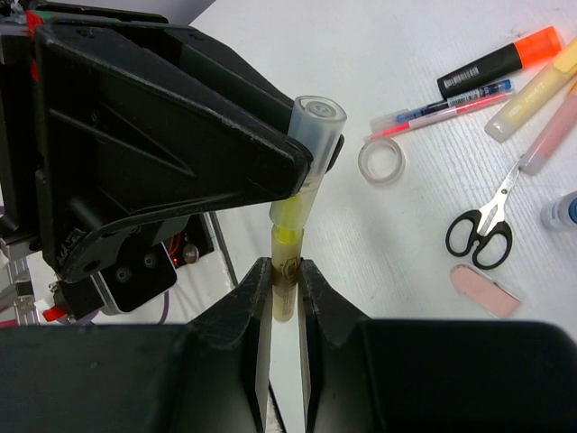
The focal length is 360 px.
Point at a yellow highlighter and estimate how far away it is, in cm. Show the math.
Pixel: (557, 72)
Endpoints: (528, 82), (546, 101)
Size in the image = sqrt((546 - 528)^2 + (101 - 82)^2) = 26 px
True size ≈ 2.4 cm
Depth = focal length * true size / size in the image = 360 * 2.4 / 26 = 33.2 cm
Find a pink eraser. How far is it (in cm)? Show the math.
Pixel: (470, 281)
Endpoints: (452, 269), (513, 311)
Size in the image = sqrt((513 - 452)^2 + (311 - 269)^2) = 74 px
True size ≈ 6.5 cm
Depth = focal length * true size / size in the image = 360 * 6.5 / 74 = 31.6 cm
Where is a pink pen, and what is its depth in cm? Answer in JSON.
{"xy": [563, 119], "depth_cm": 31.4}
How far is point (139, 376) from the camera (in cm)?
3.0
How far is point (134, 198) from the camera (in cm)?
12.1
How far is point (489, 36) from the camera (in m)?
0.36
